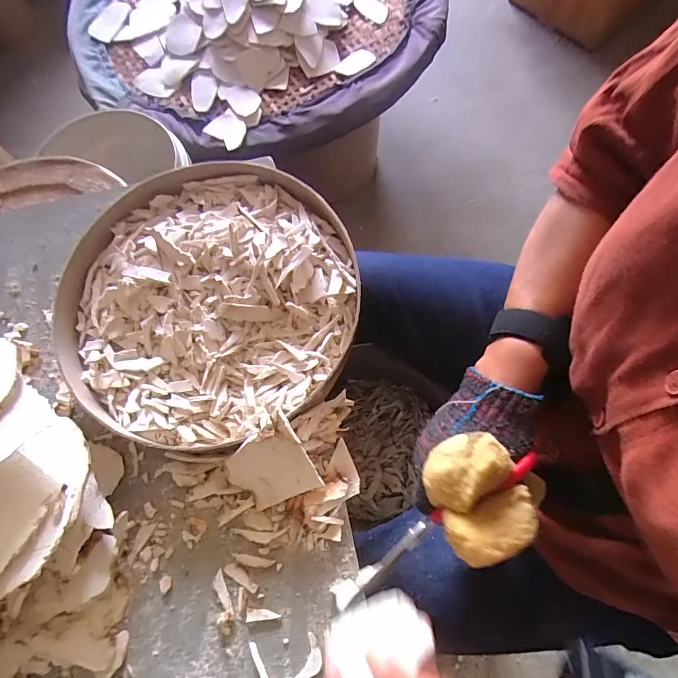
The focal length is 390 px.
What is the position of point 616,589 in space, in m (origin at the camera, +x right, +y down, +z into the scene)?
(0.227, 0.205, 0.316)

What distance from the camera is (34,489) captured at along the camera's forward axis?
0.980ft

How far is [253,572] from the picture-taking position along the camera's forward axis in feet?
1.151

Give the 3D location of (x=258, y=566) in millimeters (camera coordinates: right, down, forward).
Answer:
(-72, 205, 351)

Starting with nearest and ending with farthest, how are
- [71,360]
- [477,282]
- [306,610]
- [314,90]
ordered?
[306,610] < [71,360] < [477,282] < [314,90]

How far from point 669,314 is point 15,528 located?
17.10 inches

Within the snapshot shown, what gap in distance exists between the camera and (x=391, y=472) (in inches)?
28.12

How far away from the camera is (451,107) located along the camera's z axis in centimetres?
115.2

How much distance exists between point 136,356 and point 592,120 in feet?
1.427

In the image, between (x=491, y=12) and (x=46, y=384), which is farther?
(x=491, y=12)

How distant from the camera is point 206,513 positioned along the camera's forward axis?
1.219 feet

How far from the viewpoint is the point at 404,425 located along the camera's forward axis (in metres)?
0.738

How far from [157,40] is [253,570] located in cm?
103.7

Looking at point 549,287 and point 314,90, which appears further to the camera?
point 314,90

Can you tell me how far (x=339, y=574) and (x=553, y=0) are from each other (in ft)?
4.984

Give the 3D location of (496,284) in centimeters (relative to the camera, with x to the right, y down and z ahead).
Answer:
(18.1, -6.2, 45.0)

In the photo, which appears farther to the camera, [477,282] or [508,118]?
[508,118]

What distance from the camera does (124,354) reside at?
400 mm

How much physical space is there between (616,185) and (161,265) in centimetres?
40.5

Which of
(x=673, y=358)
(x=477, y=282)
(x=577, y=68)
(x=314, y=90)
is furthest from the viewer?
(x=577, y=68)

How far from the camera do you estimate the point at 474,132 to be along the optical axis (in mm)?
1153

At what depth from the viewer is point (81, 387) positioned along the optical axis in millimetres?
389

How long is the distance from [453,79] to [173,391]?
46.86 inches
